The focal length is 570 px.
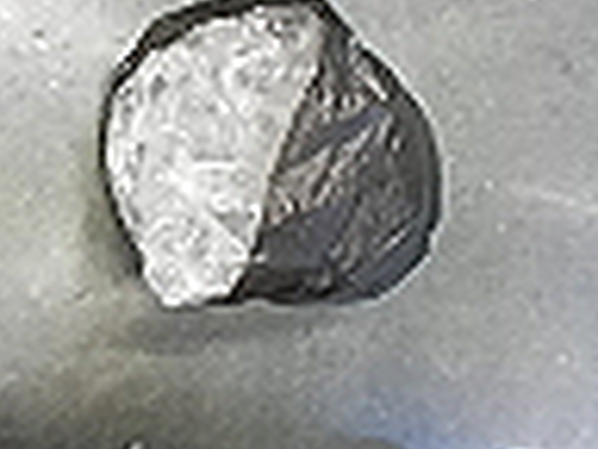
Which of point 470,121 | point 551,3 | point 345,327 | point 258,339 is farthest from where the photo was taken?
point 551,3

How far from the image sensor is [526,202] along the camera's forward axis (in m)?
0.997

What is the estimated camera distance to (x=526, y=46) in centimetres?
99.0

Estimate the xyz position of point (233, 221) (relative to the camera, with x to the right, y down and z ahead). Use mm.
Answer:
(-54, -3, 460)

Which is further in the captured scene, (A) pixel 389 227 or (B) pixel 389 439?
(B) pixel 389 439

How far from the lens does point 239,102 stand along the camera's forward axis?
45.8 centimetres

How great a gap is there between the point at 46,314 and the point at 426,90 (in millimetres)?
616

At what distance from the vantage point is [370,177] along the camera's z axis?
0.509m

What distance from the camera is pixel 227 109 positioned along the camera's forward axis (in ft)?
1.515

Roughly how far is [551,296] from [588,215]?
175 mm

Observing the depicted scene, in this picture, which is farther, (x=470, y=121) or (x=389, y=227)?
(x=470, y=121)

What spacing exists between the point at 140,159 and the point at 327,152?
16.9 centimetres

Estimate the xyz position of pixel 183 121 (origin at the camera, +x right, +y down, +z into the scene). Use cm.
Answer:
(-10.1, -9.0, 48.4)

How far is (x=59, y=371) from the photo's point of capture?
0.550m

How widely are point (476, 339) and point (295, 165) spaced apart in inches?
23.09

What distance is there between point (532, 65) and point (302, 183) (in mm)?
695

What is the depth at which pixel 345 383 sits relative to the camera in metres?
0.761

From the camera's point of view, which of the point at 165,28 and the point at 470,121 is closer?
the point at 165,28

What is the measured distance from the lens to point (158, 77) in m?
0.510

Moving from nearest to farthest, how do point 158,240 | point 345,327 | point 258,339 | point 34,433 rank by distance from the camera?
point 158,240
point 34,433
point 258,339
point 345,327

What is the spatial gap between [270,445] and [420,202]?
0.348 m

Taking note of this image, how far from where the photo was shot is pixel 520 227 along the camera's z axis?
0.989 m

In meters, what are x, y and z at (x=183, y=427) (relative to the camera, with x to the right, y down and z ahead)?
(-0.130, 0.227, 0.624)
